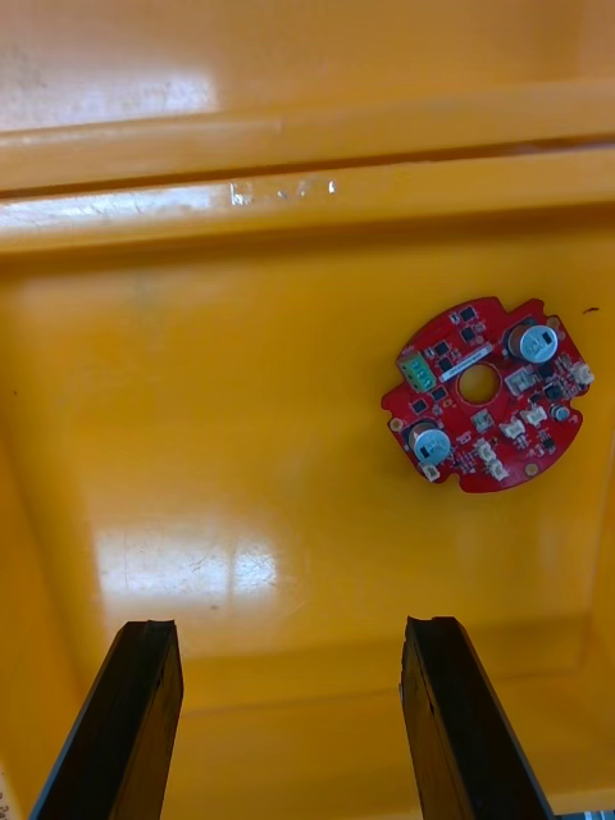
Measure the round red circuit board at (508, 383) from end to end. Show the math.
True span ≈ 9.1 cm
Edges: (402, 447), (573, 344)
Apparent span = sqrt((573 - 402)^2 + (447 - 344)^2) = 200 px
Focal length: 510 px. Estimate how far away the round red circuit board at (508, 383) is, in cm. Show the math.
Depth = focal length * true span / apparent span = 510 * 9.1 / 200 = 23.2 cm
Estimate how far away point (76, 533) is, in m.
0.256
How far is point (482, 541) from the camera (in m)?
0.271
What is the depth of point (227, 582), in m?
0.270
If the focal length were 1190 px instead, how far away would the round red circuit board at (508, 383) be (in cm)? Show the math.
Depth = focal length * true span / apparent span = 1190 * 9.1 / 200 = 54.1 cm
